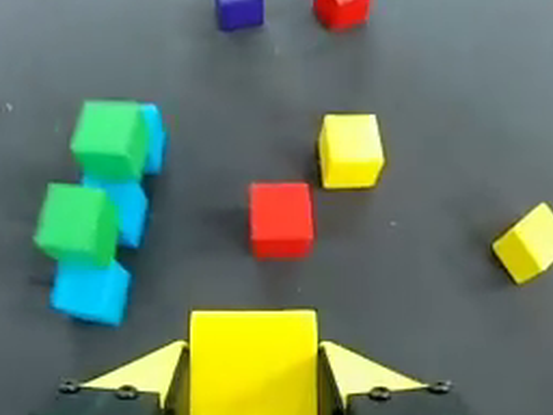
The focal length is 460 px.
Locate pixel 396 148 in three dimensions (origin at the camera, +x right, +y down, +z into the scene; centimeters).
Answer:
(7.7, -3.7, 28.4)

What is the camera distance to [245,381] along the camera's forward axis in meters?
0.104

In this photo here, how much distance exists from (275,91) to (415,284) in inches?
6.04

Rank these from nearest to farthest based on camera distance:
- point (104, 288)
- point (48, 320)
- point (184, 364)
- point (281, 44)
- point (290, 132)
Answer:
1. point (184, 364)
2. point (104, 288)
3. point (48, 320)
4. point (290, 132)
5. point (281, 44)

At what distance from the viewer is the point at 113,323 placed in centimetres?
22.6

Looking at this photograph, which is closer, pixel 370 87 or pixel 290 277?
pixel 290 277

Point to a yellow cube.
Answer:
[253,368]

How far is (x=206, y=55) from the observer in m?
0.310

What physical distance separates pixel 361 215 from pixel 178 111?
13.6cm

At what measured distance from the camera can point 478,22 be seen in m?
0.335

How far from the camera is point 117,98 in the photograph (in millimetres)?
294

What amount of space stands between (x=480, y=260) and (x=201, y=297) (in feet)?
0.542

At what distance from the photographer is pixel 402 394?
0.079m

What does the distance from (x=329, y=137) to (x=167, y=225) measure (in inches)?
4.17

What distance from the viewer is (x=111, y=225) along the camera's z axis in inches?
8.30

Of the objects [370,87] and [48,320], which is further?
[370,87]

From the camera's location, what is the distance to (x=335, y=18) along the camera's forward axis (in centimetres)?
31.0

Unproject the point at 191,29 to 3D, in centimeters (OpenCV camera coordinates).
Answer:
(-6.4, -13.4, 32.0)
